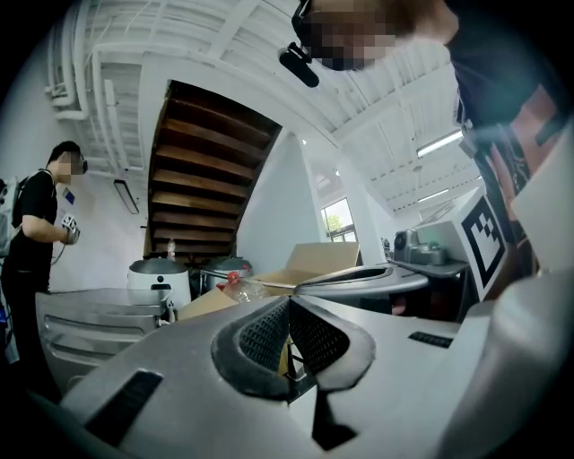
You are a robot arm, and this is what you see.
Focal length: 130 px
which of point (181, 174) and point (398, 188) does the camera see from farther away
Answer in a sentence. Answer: Point (398, 188) is further.
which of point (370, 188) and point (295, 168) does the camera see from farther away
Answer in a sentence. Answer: Point (370, 188) is further.
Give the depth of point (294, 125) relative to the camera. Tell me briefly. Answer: Roughly 1.27 m.
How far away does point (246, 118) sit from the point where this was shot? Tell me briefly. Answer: 1.22 m, roughly.
